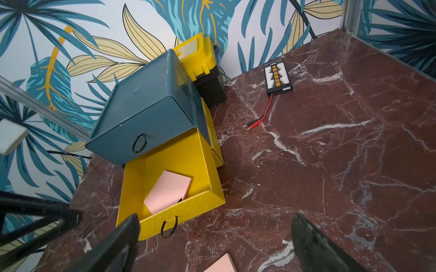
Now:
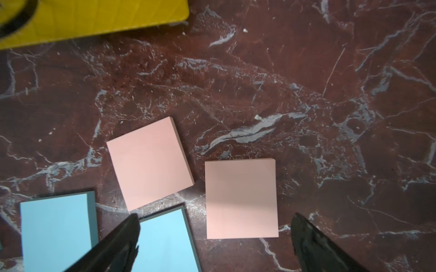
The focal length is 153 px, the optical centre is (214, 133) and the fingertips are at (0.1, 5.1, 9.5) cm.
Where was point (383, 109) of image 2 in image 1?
[379, 214]
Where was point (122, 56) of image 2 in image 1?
[197, 217]
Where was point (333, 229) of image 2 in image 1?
out of view
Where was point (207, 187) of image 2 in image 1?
out of view
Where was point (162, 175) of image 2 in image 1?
out of view
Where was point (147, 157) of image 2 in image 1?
out of view
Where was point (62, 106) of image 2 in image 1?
[168, 257]
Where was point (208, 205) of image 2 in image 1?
out of view
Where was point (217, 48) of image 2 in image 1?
[246, 199]
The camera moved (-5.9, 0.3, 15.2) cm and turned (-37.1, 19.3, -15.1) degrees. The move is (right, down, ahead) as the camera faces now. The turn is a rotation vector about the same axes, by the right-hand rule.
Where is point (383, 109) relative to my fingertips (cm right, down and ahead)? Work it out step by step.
Match in image 1: (379, 214)
Lens distortion: small
Corrected for the turn = (379, 214) rotated by (37.1, -19.3, 15.1) degrees = (275, 125)
Disparity in x = 275 − 383 = -108 px
Pixels from centre = 275 − 214 = 61 px
Depth = (focal length × move right − pixels from centre × move ahead) / disparity = (153 × (-5.9) − 61 × 15.2) / (-108) = (-902.7 − 927.2) / (-108) = -1829.9 / (-108) = 16.9 cm
Right of the camera ≈ 18.7 cm
Down from the camera ≈ -2.5 cm
Offset = (right, down, depth) − fingertips = (18.7, -2.5, 16.9) − (0.1, 5.1, 9.5) = (18.6, -7.6, 7.4) cm
Between the fingers? no
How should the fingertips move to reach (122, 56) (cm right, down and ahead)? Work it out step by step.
Match in image 1: (197, 217)
Lens distortion: small, but non-square pixels can throw off triangulation
Depth ≈ 19.0 cm
Right of the camera ≈ -11.3 cm
Down from the camera ≈ -9.0 cm
Offset = (right, down, depth) − fingertips = (-11.3, -9.0, 19.0) − (0.1, 5.1, 9.5) = (-11.4, -14.1, 9.5) cm
Between the fingers? no
